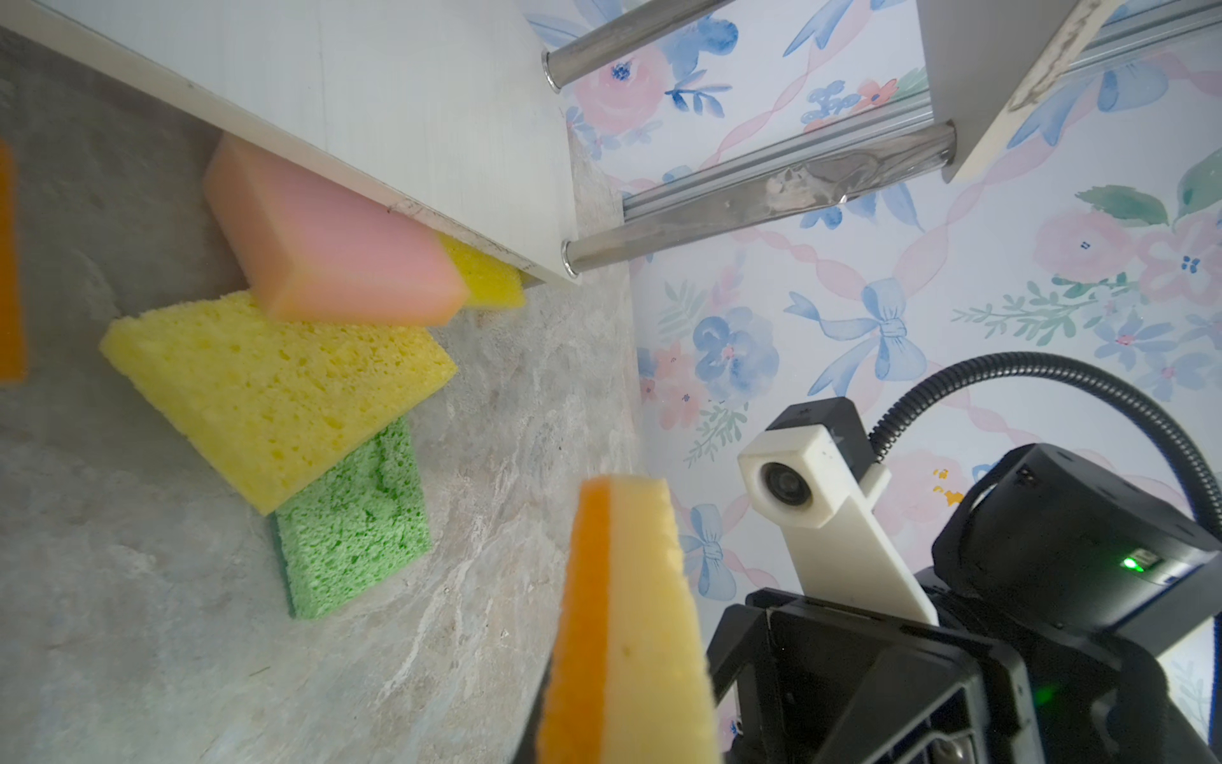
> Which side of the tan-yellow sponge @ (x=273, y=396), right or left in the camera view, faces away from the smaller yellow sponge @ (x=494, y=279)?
left
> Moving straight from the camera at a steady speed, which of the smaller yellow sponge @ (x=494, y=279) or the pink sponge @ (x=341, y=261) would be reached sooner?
the pink sponge
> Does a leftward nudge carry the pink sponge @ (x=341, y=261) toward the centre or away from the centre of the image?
away from the centre
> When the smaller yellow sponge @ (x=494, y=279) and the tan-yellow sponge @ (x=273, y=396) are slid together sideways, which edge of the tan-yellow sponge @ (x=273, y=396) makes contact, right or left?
right
